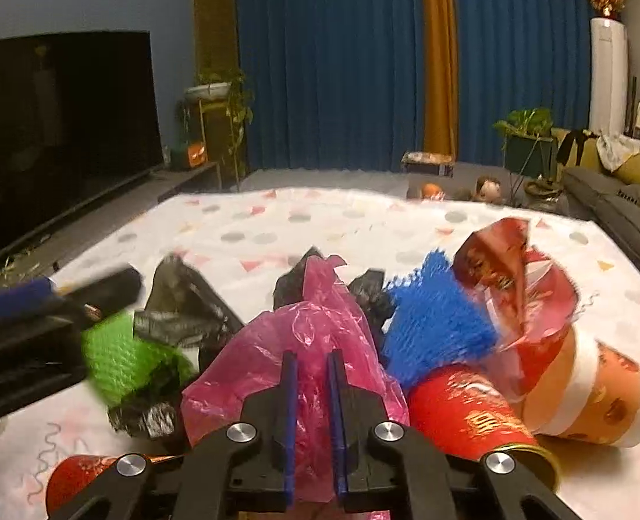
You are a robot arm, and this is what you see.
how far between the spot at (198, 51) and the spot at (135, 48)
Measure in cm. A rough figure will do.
95 centimetres
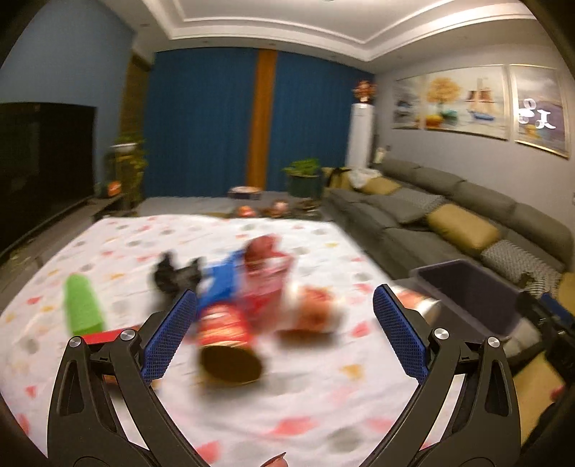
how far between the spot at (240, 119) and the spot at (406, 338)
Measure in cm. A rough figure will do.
333 centimetres
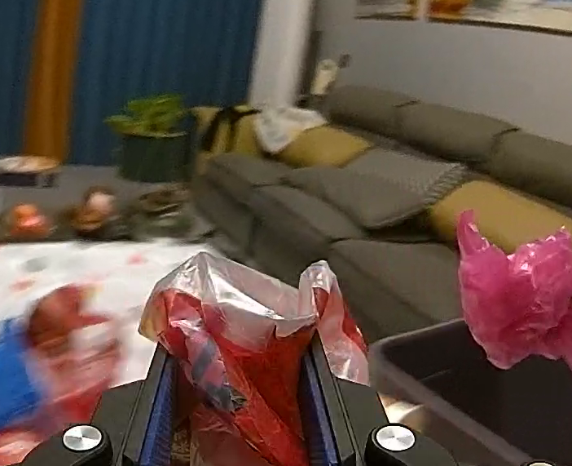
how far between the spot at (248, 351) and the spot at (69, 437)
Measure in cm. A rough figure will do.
5 centimetres
